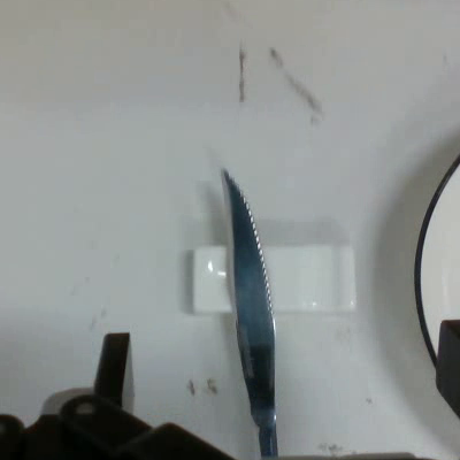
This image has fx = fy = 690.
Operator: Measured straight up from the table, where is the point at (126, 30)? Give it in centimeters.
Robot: It's 0.0 centimetres up.
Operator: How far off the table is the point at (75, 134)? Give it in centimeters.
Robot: Its height is 0.0 centimetres.
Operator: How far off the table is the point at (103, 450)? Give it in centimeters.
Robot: Its height is 20.6 centimetres.
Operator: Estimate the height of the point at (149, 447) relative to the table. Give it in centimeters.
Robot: Its height is 21.2 centimetres.
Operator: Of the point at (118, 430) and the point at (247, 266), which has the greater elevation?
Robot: The point at (118, 430) is higher.
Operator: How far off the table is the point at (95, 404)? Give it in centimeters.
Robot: Its height is 19.3 centimetres.
